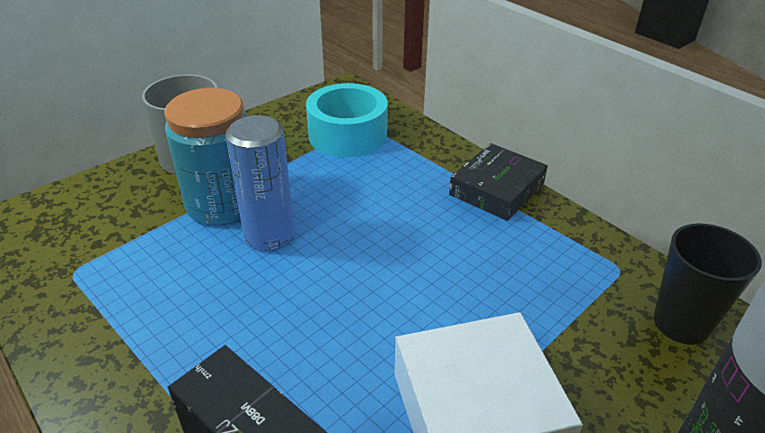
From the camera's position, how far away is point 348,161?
0.77 m

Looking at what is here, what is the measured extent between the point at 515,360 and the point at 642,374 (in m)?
0.13

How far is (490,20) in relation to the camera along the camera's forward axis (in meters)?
0.93

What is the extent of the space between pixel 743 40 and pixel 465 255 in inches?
118.05

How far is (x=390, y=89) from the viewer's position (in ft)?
9.33

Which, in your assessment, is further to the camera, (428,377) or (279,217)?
(279,217)

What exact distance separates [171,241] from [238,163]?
141 millimetres

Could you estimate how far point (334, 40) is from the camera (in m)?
3.25

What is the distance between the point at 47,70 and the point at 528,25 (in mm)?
628

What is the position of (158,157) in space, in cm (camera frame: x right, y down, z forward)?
(-27.1, -7.1, 75.8)

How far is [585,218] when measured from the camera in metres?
0.69

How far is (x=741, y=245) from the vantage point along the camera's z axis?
1.744ft

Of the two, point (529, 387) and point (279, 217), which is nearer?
point (529, 387)

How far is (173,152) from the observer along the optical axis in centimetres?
62.8

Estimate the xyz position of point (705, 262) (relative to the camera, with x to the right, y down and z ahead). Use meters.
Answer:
(0.289, 0.042, 0.562)

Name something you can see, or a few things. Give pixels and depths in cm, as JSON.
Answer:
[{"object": "jar", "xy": [204, 152], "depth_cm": 61.3}, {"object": "cup", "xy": [697, 290], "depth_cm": 51.2}]

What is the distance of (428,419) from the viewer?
0.44 metres

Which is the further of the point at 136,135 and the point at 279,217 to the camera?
the point at 136,135
